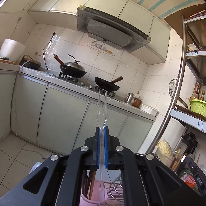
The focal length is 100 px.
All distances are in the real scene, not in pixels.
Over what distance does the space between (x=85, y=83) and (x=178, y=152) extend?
1302 millimetres

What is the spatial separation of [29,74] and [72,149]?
2.764 feet

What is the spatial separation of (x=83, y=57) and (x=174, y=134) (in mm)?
1426

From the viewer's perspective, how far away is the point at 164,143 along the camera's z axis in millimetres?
440

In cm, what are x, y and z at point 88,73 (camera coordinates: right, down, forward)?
(-20.3, -40.8, 130.5)

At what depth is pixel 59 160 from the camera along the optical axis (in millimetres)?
62

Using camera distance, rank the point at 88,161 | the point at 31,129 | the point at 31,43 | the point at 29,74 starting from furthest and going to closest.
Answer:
the point at 31,43 > the point at 31,129 > the point at 29,74 > the point at 88,161

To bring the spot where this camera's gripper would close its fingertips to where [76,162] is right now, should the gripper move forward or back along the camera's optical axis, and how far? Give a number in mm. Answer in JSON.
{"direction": "back", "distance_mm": 71}

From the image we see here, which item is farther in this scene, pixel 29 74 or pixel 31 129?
pixel 31 129

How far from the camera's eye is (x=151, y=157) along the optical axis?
64 mm

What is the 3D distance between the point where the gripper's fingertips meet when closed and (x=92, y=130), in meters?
0.788

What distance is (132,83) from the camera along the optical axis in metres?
1.464

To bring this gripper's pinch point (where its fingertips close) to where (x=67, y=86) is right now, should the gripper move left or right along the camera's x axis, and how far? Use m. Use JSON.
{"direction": "left", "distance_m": 0.285}

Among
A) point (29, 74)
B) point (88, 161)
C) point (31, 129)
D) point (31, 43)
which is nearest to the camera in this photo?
point (88, 161)

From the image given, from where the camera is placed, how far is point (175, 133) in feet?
2.230

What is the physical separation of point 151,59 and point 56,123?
1.483 metres

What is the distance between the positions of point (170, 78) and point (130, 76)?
644mm

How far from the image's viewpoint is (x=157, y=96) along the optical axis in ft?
3.619

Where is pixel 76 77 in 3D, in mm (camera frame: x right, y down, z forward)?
(-297, -289, 1043)

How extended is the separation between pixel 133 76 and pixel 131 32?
0.717m

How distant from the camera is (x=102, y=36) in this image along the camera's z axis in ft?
3.774

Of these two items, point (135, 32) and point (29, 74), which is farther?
point (135, 32)

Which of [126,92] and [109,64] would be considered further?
[126,92]

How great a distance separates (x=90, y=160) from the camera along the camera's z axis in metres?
0.069

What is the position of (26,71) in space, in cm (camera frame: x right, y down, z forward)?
(-67.5, -28.1, 64.0)

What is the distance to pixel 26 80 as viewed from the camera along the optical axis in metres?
0.659

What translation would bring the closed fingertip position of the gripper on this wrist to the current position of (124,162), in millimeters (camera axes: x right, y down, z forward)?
(18, 7, -69)
